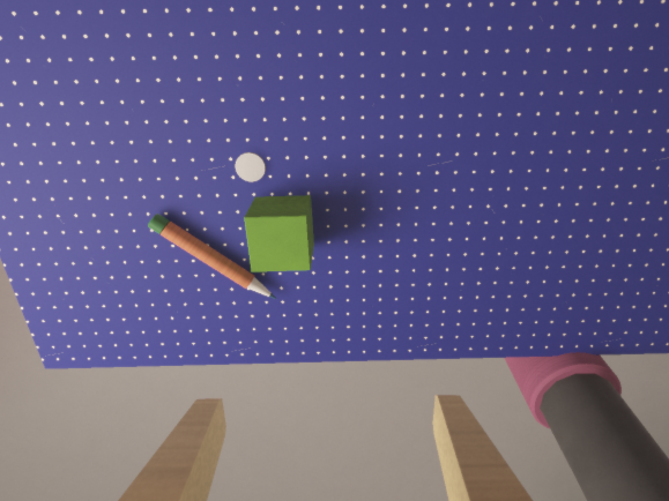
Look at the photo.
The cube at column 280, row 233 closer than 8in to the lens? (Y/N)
N.
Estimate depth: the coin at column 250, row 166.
Approximately 13.8in.
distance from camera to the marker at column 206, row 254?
Approximately 14.8in.
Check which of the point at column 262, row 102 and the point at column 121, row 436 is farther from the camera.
The point at column 121, row 436.
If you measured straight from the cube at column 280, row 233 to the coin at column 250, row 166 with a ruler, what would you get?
Approximately 2.5in.
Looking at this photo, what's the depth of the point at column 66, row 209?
Approximately 14.7in.
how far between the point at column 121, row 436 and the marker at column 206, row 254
Approximately 53.3in.
